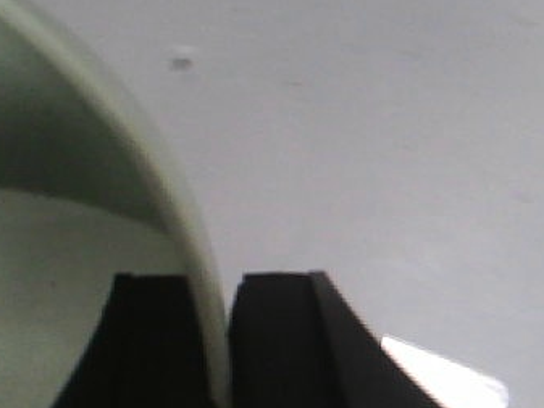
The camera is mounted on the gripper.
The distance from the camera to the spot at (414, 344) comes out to 252 millimetres.
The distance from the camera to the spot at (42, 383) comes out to 157 millimetres.
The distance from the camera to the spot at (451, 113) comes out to 242 millimetres.
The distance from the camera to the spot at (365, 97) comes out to 243 millimetres.
